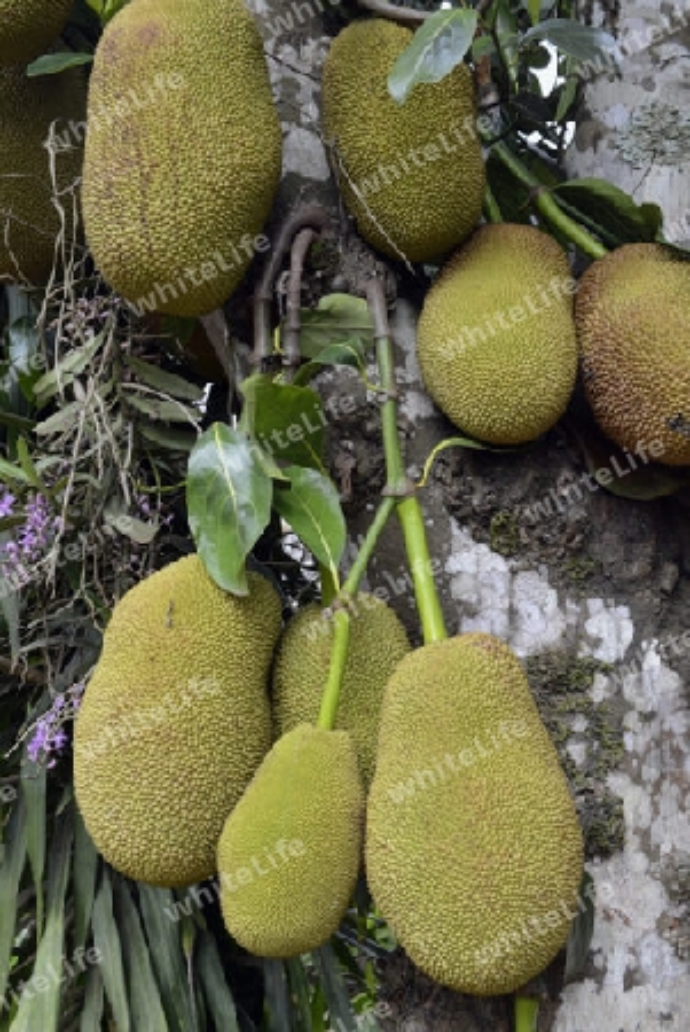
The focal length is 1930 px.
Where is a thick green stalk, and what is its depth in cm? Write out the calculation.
Location: (400, 478)
Edges: (372, 280), (432, 638)
Apparent span = sqrt((432 - 372)^2 + (638 - 280)^2) = 363 px
Physical span ≈ 36.5 cm
Depth = focal length * physical span / apparent span = 1930 * 36.5 / 363 = 194.1 cm
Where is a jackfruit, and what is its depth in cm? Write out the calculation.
Location: (471, 817)
Edges: (452, 638), (494, 991)
Apparent span = sqrt((494 - 452)^2 + (991 - 638)^2) = 355 px
Physical span ≈ 31.7 cm
Depth = focal length * physical span / apparent span = 1930 * 31.7 / 355 = 172.3 cm
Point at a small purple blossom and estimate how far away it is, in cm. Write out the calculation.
Location: (53, 728)
Edges: (35, 762), (79, 682)
Apparent span = sqrt((79 - 35)^2 + (762 - 682)^2) = 91 px
Physical span ≈ 10.5 cm
Depth = focal length * physical span / apparent span = 1930 * 10.5 / 91 = 222.7 cm
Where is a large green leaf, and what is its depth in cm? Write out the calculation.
Location: (228, 503)
Edges: (221, 423), (230, 590)
Apparent span = sqrt((230 - 221)^2 + (590 - 423)^2) = 167 px
Physical span ≈ 17.0 cm
Depth = focal length * physical span / apparent span = 1930 * 17.0 / 167 = 196.5 cm
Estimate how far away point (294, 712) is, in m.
1.937
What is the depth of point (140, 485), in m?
2.348
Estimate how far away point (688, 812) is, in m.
1.887
